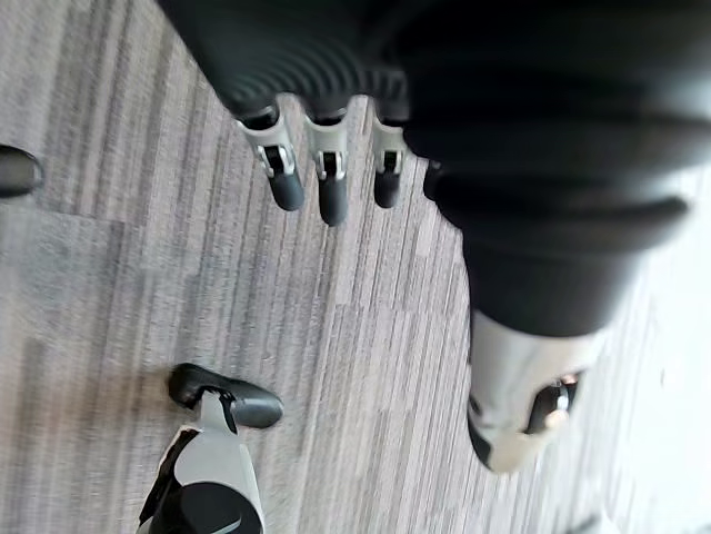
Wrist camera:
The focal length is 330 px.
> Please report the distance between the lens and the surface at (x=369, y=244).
69.9 centimeters
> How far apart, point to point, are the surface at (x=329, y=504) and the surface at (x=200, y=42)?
83.9 centimeters
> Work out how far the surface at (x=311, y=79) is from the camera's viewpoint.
7.3 centimeters
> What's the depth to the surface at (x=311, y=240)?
64.1 centimeters
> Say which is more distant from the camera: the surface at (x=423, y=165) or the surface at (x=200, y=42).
The surface at (x=423, y=165)
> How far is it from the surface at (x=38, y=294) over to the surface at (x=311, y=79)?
60.4 centimeters
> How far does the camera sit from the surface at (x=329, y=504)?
71.5 centimeters
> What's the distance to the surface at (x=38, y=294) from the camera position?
47.3 centimeters
